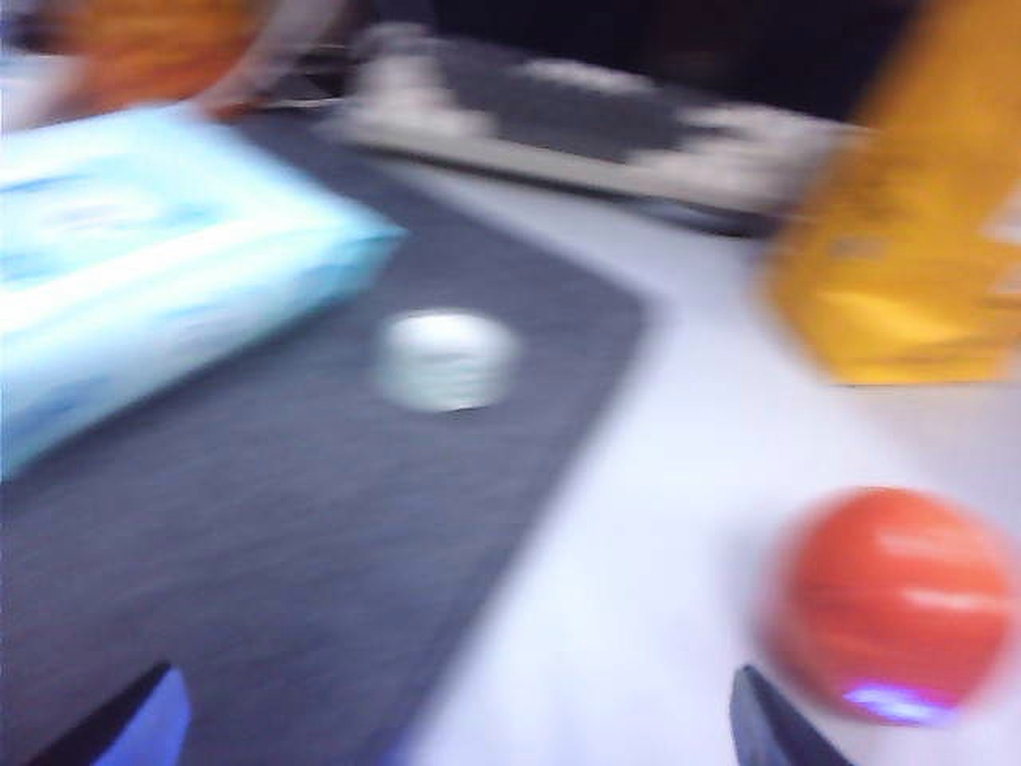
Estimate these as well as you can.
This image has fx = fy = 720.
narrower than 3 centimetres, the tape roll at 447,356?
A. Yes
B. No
B
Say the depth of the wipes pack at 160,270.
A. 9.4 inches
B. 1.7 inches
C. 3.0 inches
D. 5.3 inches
A
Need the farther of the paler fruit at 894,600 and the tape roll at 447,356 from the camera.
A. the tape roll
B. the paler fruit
A
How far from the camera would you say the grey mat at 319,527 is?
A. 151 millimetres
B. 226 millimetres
B
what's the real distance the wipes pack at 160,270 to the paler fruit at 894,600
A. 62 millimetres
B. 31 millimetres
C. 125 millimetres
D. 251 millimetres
D
